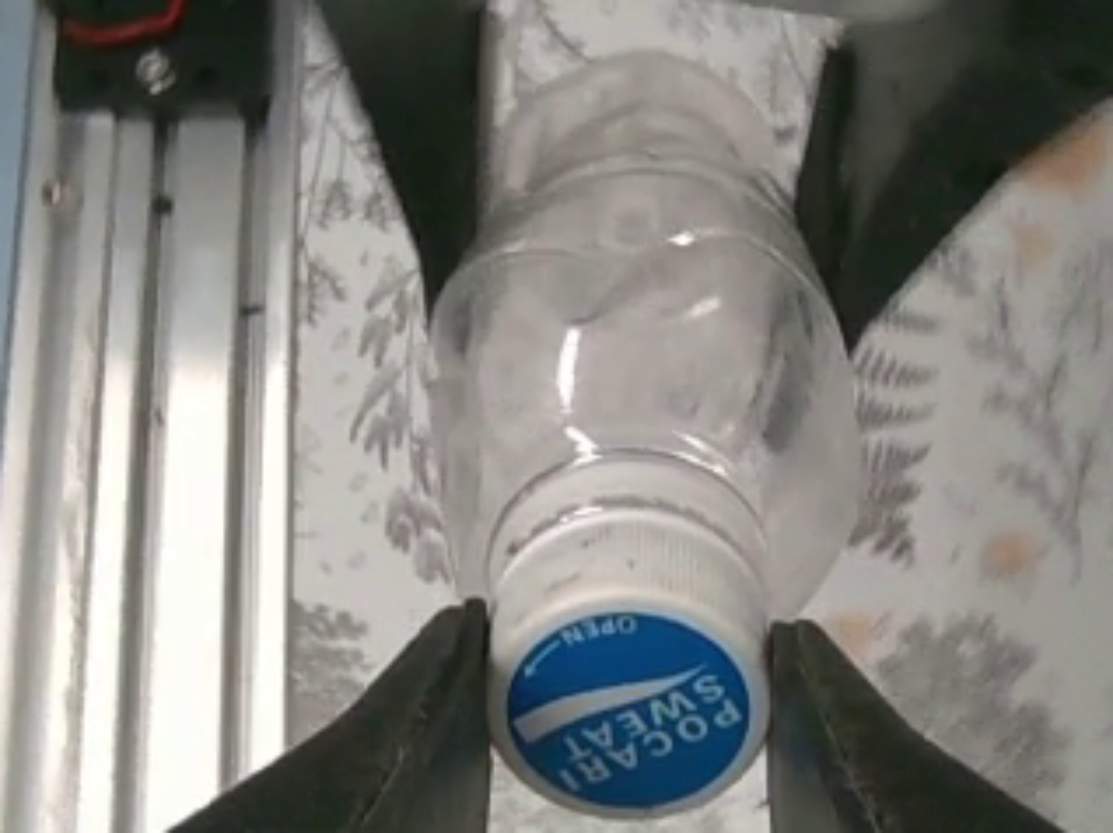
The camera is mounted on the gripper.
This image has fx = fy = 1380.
Measure longest side of the white cap. (Unit: millimeters) Leave out the unit.
Answer:
39
narrower than 10 millimetres, the white cap?
Answer:
no
Estimate how far from the lens the white cap is. (Unit: millimeters) Leave out the unit.
Answer:
136
